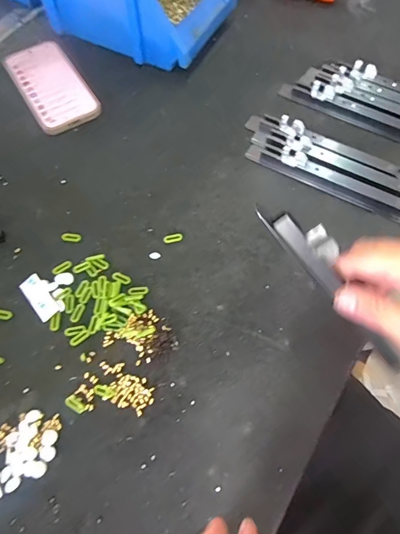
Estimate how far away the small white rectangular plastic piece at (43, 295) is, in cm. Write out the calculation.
Opposite edges: (28, 277), (54, 315)
True size across the line of sight ≈ 4.6 cm
Size in pixels = √((54 - 28)² + (315 - 277)²) = 46 px
Focal length ≈ 380 px
Depth = focal length · true size / size in pixels = 380 · 4.6 / 46 = 38.0 cm
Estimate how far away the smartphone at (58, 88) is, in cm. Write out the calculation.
Opposite edges: (29, 47), (77, 126)
True size across the line of sight ≈ 12.5 cm
Size in pixels = √((77 - 29)² + (126 - 47)²) = 92 px
Depth = focal length · true size / size in pixels = 380 · 12.5 / 92 = 51.6 cm
